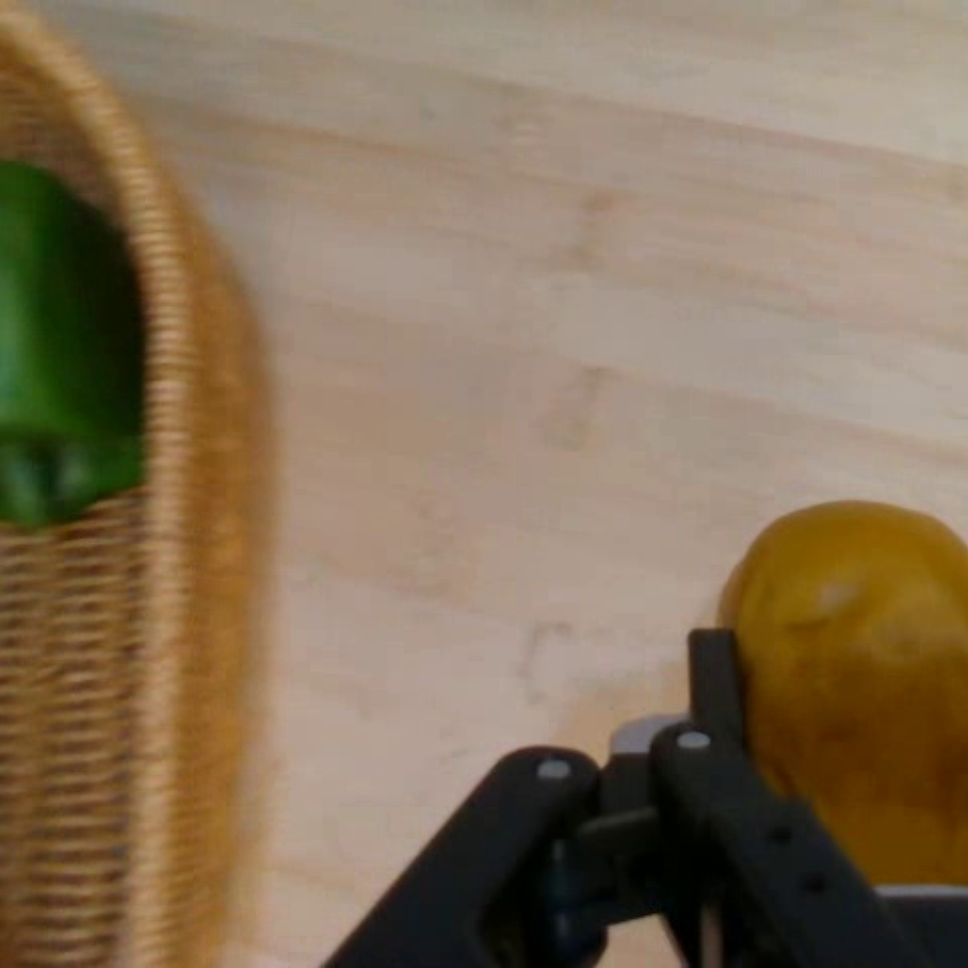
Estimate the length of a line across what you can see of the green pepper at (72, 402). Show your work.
Actual size ≈ 8.4 cm
Endpoints: (72, 192), (72, 519)
Apparent size = 519 − 192 = 327 px
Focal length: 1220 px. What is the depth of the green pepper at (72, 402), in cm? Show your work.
Distance = focal length × actual size / apparent size = 1220 × 8.4 / 327 = 31.3 cm
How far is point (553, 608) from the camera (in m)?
0.322
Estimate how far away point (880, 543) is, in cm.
17.7
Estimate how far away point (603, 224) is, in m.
0.338
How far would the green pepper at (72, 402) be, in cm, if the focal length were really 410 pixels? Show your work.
Distance = focal length × actual size / apparent size = 410 × 8.4 / 327 = 10.5 cm
